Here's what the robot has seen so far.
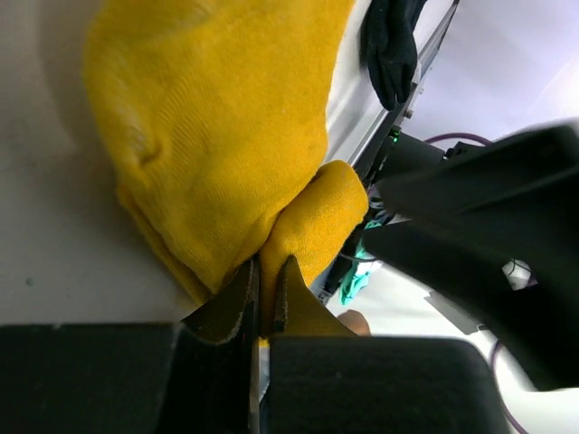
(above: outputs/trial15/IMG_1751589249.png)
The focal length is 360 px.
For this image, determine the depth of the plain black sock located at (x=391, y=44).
Close to 15.2 cm.
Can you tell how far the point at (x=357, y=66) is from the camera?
The point at (x=357, y=66) sits about 17.0 cm away.
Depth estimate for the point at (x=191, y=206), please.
8.7 cm, roughly.
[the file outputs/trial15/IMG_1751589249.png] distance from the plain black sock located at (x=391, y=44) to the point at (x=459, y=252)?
It's about 11.6 cm.
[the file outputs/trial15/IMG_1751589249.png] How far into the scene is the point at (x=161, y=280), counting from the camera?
I'd say 9.5 cm.
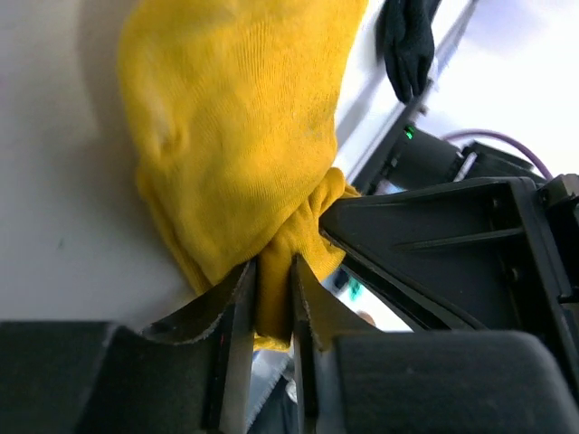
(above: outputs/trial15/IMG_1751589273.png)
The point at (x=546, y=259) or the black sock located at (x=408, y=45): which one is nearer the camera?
The point at (x=546, y=259) is nearer.
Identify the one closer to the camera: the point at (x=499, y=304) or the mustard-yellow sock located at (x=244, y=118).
The mustard-yellow sock located at (x=244, y=118), it seems.
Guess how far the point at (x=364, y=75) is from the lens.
About 17.6 cm.
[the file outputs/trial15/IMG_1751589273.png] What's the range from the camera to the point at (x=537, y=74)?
Its depth is about 50.7 cm.
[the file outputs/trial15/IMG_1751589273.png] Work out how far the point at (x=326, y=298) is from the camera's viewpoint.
That's 9.6 cm.
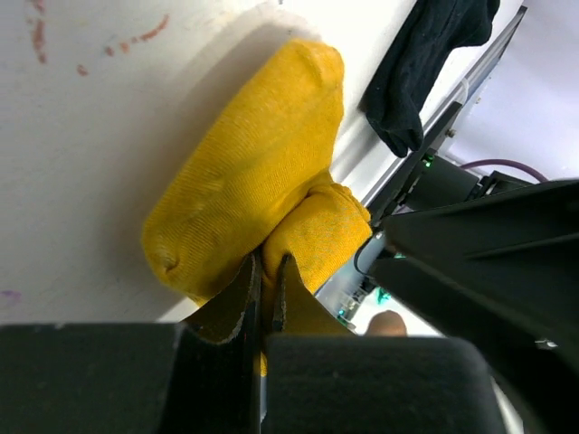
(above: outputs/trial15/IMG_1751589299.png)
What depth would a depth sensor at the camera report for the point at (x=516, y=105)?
55.1 cm or so.
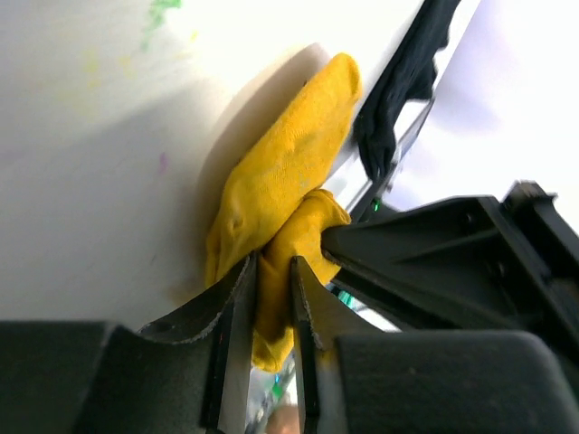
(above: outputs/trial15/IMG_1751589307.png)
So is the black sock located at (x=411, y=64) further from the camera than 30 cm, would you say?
No.
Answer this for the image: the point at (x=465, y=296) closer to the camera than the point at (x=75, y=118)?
No.
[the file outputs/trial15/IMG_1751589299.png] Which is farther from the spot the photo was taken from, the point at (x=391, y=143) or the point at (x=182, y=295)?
The point at (x=391, y=143), it's more distant.
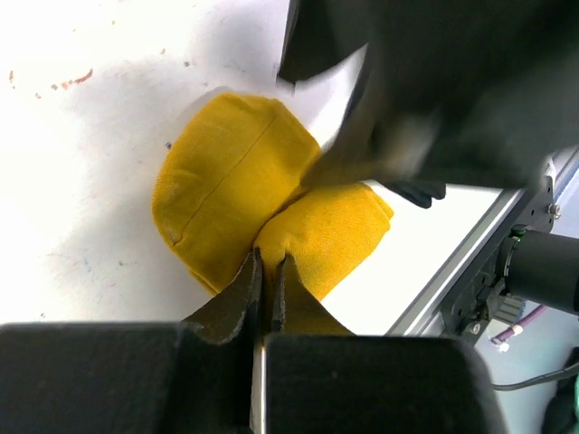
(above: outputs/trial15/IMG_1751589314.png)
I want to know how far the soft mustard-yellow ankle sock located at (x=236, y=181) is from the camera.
14.3 cm or so.
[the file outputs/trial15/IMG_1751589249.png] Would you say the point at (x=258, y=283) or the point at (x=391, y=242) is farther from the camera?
The point at (x=391, y=242) lies farther out.
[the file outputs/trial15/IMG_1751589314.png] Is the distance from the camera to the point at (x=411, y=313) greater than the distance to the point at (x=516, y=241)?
No.
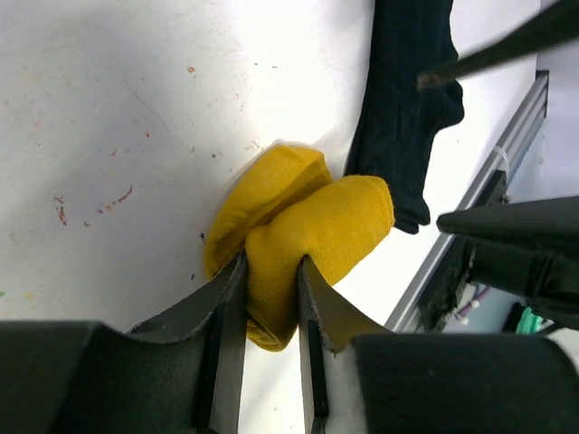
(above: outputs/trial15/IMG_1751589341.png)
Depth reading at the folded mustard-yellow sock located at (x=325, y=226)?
Estimated at 14.4 cm.
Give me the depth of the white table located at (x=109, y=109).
About 10.7 cm.
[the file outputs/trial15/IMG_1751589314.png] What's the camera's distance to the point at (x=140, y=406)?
Looks like 3.0 cm.
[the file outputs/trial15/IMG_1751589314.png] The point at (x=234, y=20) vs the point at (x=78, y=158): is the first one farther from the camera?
Yes.
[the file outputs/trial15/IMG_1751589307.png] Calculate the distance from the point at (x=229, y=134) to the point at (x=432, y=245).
Looks like 11.4 cm.
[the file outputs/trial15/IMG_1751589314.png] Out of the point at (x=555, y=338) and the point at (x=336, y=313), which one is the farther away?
The more distant is the point at (x=555, y=338).
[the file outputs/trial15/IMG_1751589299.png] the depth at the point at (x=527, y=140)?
Approximately 57.9 cm.
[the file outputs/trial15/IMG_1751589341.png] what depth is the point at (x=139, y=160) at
The camera is 11.7 cm from the point at (x=139, y=160).
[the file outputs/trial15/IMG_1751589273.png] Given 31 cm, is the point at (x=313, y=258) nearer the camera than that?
Yes.
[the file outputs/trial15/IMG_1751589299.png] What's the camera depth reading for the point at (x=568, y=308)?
Around 12.7 cm.
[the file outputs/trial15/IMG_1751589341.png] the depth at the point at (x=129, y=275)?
I'd estimate 12.4 cm.
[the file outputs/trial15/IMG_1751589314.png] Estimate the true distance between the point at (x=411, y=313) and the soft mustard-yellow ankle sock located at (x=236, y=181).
Somewhere around 18.6 cm.
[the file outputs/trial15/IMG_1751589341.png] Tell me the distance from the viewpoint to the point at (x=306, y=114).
Depth: 16.8 cm.
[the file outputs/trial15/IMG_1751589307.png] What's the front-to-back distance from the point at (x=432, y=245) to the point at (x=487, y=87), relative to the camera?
That's about 36.6 cm.
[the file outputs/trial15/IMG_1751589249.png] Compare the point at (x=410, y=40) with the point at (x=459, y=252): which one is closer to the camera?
The point at (x=410, y=40), by the look of it.
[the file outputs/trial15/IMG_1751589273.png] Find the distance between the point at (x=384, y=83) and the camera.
The depth is 22.8 cm.
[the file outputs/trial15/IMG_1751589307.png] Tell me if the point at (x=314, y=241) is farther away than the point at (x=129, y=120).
Yes.
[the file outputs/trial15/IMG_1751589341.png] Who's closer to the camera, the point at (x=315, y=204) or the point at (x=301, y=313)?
The point at (x=301, y=313) is in front.
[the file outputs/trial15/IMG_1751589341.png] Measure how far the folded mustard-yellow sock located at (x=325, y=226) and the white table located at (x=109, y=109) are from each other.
Estimated: 8.7 cm.
